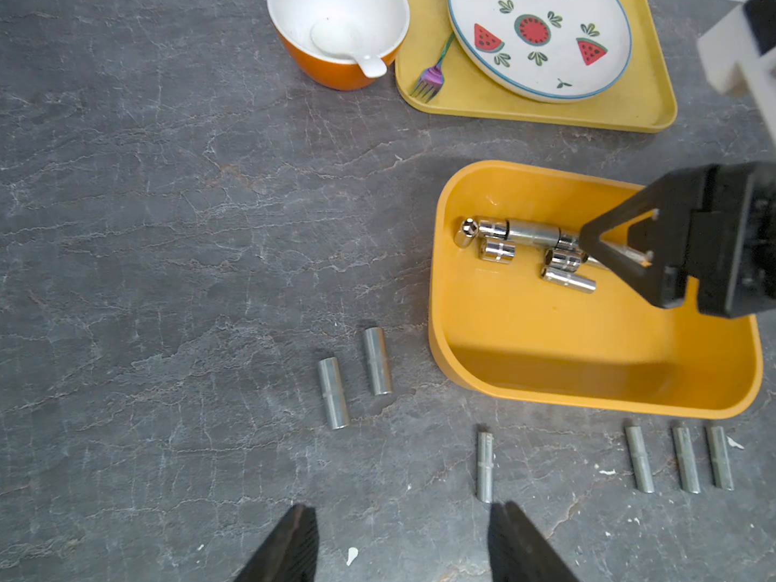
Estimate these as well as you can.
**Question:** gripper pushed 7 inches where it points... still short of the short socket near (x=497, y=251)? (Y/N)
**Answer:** Y.

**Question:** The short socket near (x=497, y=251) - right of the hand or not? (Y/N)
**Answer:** Y.

